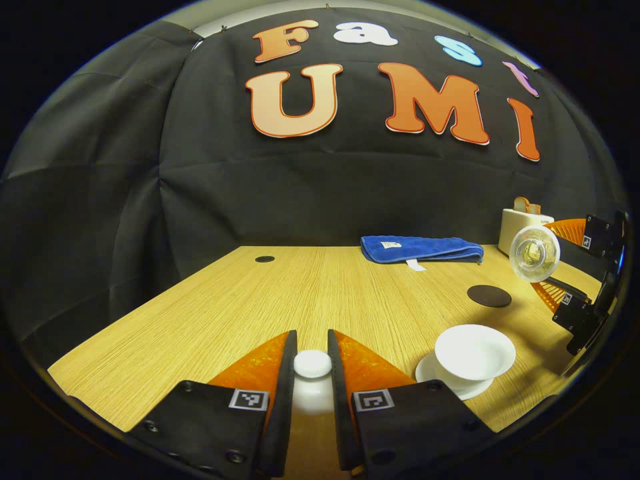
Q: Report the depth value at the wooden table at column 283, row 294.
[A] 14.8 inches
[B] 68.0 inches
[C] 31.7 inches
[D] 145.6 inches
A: A
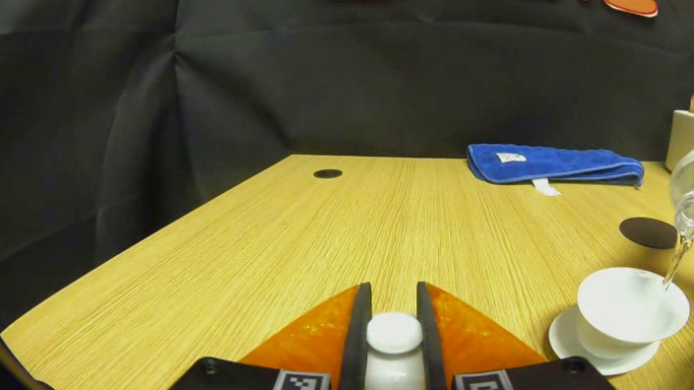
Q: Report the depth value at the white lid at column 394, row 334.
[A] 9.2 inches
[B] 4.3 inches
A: B
